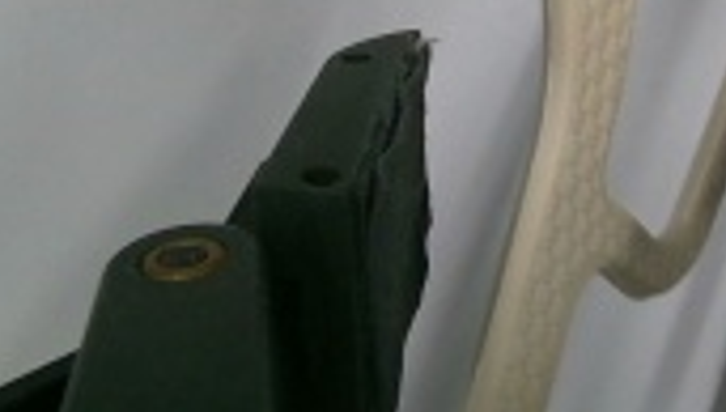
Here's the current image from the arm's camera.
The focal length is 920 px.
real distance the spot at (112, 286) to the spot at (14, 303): 7.6 centimeters
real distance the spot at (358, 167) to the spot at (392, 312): 1.6 centimeters
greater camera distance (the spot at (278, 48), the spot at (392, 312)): The spot at (278, 48)
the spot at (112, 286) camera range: 7.4 centimeters
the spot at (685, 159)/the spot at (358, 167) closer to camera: The spot at (358, 167)
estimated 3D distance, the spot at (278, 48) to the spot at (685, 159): 7.0 centimeters
